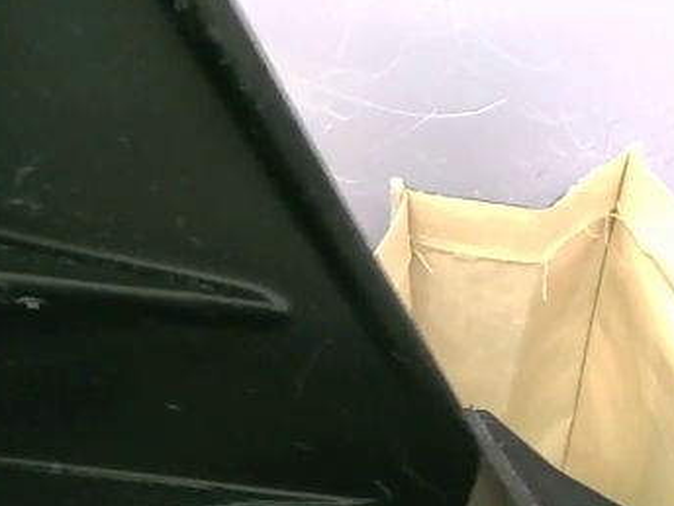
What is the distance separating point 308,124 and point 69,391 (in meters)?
0.388

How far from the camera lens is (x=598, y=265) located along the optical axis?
410mm

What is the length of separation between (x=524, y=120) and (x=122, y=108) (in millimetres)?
436

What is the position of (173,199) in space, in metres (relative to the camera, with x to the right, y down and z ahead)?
(-0.014, -0.005, 0.068)

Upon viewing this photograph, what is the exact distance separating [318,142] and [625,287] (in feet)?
0.622

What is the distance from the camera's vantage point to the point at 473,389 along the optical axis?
438mm

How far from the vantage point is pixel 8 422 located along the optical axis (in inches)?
2.69

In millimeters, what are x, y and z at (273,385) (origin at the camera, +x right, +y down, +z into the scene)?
(-6, 14, 78)

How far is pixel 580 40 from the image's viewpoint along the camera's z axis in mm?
455

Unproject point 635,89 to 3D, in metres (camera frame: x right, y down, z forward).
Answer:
(0.184, -0.100, 0.480)

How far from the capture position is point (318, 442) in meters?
0.083

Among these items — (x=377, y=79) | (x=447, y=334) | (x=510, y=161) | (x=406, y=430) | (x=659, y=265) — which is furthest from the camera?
(x=510, y=161)

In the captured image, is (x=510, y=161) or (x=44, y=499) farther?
(x=510, y=161)

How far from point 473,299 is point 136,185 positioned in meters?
0.343

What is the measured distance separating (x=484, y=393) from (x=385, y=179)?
0.143 metres

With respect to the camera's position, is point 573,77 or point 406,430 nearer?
point 406,430

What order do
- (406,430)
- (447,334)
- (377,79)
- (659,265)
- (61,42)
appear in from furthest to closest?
(377,79)
(447,334)
(659,265)
(406,430)
(61,42)

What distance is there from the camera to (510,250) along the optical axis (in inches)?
14.81

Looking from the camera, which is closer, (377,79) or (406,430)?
(406,430)

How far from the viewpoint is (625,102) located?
1.586ft

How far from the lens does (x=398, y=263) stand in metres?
0.369

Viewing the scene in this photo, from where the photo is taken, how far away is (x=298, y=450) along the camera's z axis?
8.2 cm
